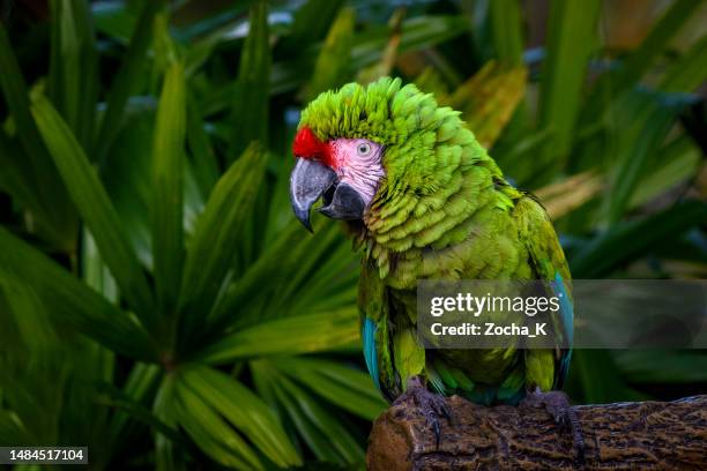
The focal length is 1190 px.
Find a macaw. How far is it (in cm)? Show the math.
Position in the image: (429, 237)
Edges: (342, 88), (578, 445)
Span in pixels = sqrt((578 - 342)^2 + (445 - 88)^2) = 428 px
Physical span ≈ 37.5 cm
Distance from the camera = focal length * physical span / span in pixels = 1190 * 37.5 / 428 = 104.3 cm
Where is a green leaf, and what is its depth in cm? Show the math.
Position in the image: (169, 189)
Edges: (166, 314), (176, 62)
Span in pixels = sqrt((176 - 166)^2 + (314 - 62)^2) = 252 px
Physical span ≈ 28.2 cm
Distance from the camera = focal length * physical span / span in pixels = 1190 * 28.2 / 252 = 133.2 cm
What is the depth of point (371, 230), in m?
1.047
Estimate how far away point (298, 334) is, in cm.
128.8
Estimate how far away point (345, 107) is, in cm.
100.9
